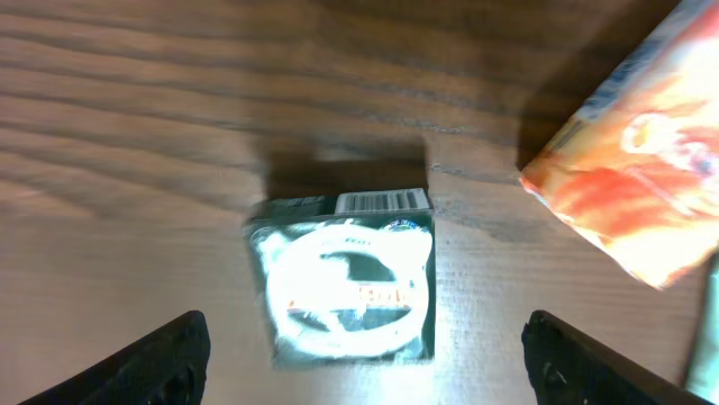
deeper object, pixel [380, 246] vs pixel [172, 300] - Pixel [172, 300].
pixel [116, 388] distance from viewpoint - 66 mm.
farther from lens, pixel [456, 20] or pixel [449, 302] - Pixel [449, 302].
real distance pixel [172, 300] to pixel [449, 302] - 122 mm.
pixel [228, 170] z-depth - 137 mm.
